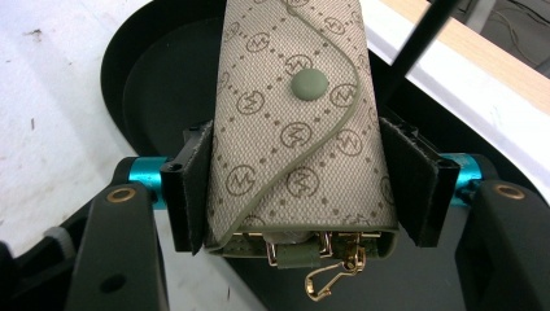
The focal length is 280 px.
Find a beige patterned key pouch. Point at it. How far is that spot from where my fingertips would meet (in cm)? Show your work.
Where the fingertips would meet: pixel (296, 171), depth ≈ 11.2 cm
Beige patterned key pouch: pixel (300, 201), depth ≈ 8.6 cm
Ahead = object depth − fingertip depth = 8.6 − 11.2 = -2.6 cm
Right of the fingertips ≈ -0.1 cm
Down from the fingertips ≈ 0.8 cm
Straight-line distance = √(ahead² + right² + down²) = √((-2.6)² + (-0.1)² + 0.8²) = 2.7 cm
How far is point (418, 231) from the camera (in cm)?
8.3
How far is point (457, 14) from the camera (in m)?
1.329
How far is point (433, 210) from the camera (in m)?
0.079
